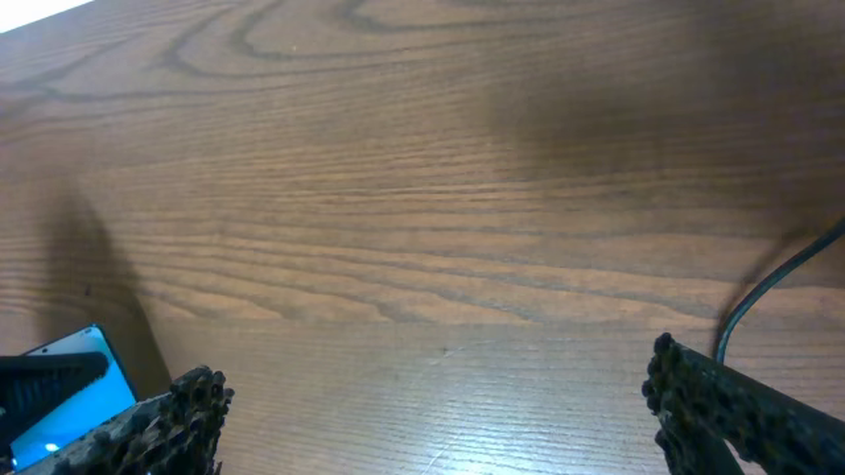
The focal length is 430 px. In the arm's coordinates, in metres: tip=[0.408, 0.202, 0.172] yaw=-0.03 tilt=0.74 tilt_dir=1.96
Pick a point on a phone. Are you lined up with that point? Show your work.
Phone: pixel (107, 397)
Where the gripper would land, going straight down: (522, 358)
Error right in the image ~ -0.305 m
Error up in the image ~ -0.036 m
Image right, in the arm's axes = (cos(yaw), sin(yaw)) = (cos(-0.03), sin(-0.03)) = (1.000, -0.030)
Image up, in the arm's axes = (-sin(yaw), cos(yaw)) = (0.030, 1.000)
Move = error right * image right + error up * image up = -0.305 * (1.000, -0.030) + (-0.036) * (0.030, 1.000) = (-0.306, -0.027) m
New position = tip + move = (0.408, 0.202) + (-0.306, -0.027) = (0.102, 0.175) m
Distance to move = sqrt((-0.306)**2 + (-0.027)**2) = 0.307 m
Lined up (within 0.02 m)? 0.307 >= 0.02, so no
